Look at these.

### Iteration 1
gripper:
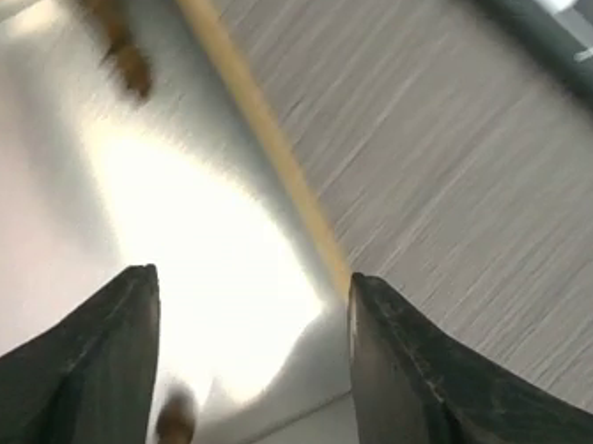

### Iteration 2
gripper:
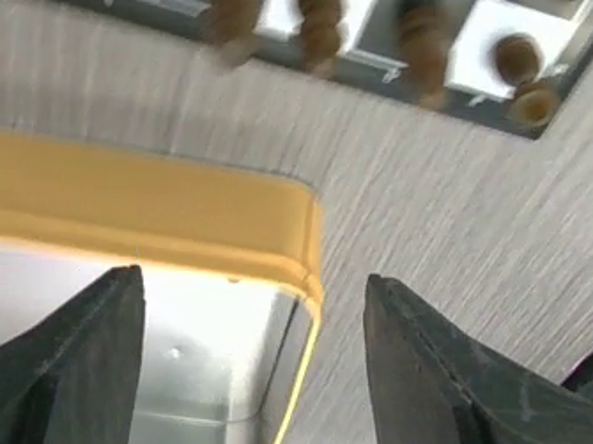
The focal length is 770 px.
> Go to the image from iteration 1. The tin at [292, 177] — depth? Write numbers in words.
two hundred seventy-six millimetres
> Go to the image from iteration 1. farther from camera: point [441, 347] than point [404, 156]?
no
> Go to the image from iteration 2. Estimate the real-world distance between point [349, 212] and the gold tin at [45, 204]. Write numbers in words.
one hundred twenty-five millimetres
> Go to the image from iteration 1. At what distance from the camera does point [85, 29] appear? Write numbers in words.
two hundred sixty millimetres
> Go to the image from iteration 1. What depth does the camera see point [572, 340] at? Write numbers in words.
three hundred five millimetres
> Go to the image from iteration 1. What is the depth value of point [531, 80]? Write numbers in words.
two hundred seventy-seven millimetres
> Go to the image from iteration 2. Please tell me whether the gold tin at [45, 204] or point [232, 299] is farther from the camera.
point [232, 299]
